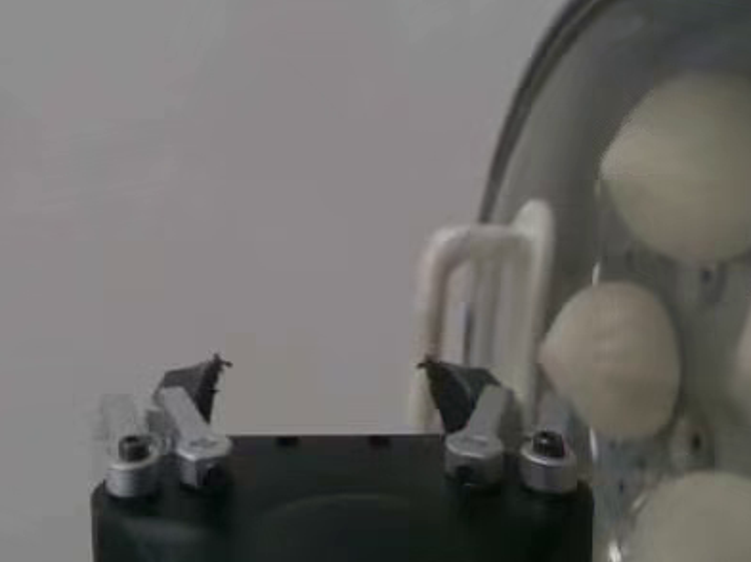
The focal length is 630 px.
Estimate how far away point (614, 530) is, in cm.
31.1
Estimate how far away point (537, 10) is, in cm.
62.7
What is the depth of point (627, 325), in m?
0.288
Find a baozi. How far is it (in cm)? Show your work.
Location: (698, 161)
Opposite edges: (659, 251), (745, 78)
Size in pixels = sqrt((745 - 659)^2 + (251 - 78)^2) = 193 px
True size: about 7.8 cm
Depth = focal length * true size / size in pixels = 630 * 7.8 / 193 = 25.5 cm
